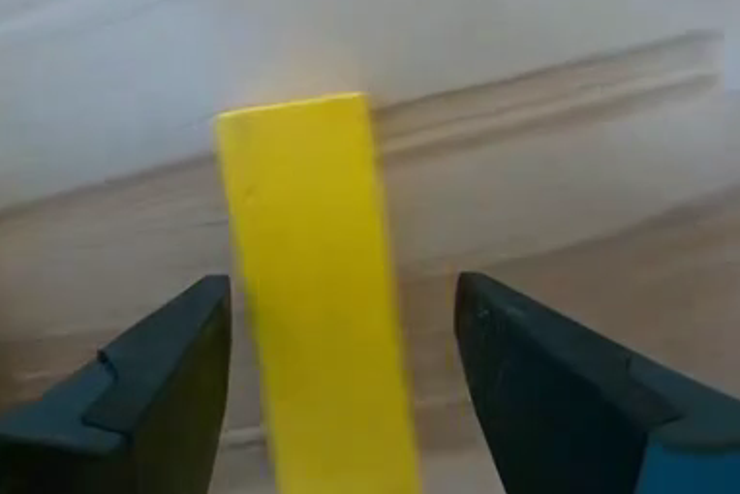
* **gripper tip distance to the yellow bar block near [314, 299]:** 1.0cm
